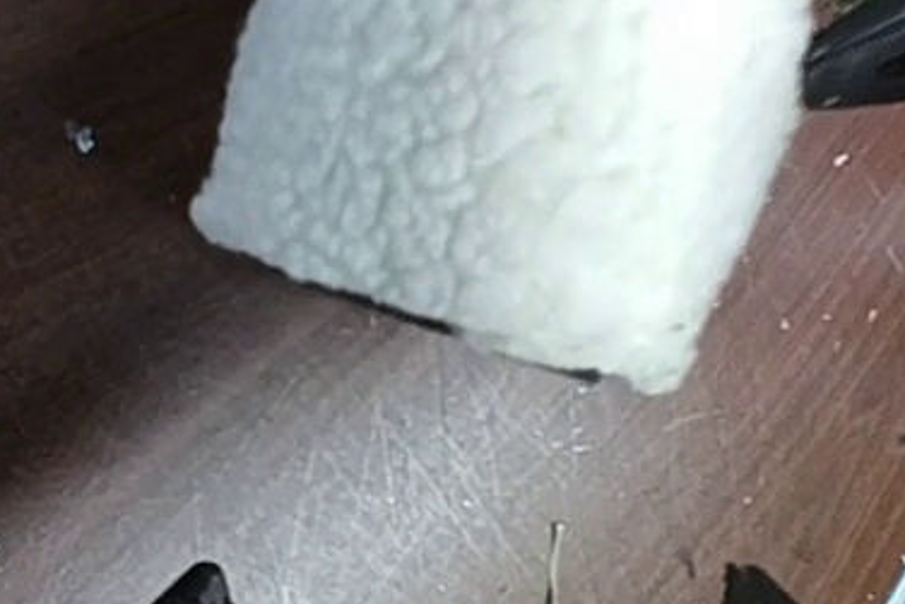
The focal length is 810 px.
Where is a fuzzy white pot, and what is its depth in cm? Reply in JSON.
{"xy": [513, 90], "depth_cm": 10.0}
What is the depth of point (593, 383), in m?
0.21
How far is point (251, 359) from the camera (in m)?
0.16
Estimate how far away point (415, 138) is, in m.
0.10
